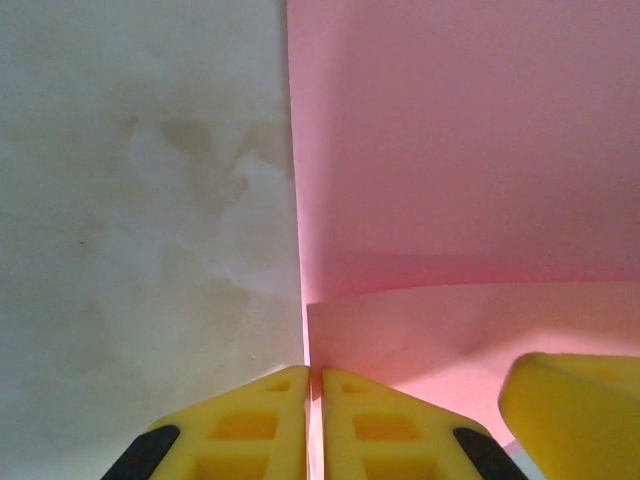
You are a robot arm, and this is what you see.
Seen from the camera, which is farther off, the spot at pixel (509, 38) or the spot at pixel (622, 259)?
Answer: spot at pixel (622, 259)
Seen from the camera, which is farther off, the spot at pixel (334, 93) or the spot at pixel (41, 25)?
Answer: spot at pixel (334, 93)
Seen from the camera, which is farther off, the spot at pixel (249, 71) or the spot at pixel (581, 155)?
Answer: spot at pixel (581, 155)
